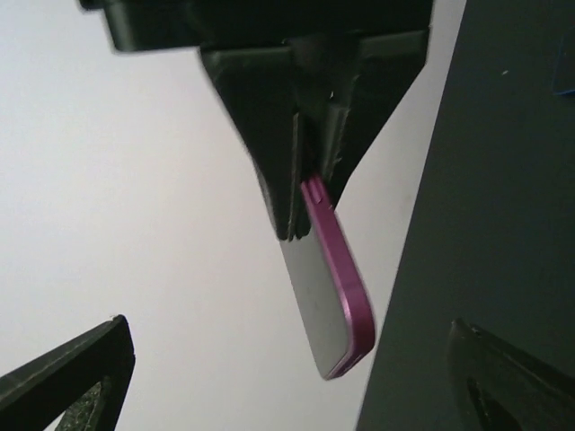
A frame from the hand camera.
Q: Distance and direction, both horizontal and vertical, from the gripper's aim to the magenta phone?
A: Move 1.2 cm to the right and 0.8 cm up.
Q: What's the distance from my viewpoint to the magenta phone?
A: Around 10.0 cm.
